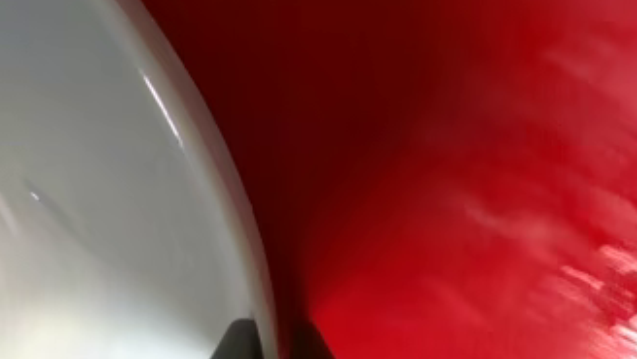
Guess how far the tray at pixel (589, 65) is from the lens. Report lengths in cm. 7.6 cm.
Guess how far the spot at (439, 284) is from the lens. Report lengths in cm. 9.5 cm.
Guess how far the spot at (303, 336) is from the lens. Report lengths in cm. 8.7 cm.
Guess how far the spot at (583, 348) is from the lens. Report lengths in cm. 9.5 cm.
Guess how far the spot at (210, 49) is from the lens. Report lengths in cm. 8.4 cm.
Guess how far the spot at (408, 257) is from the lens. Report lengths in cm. 9.3 cm.
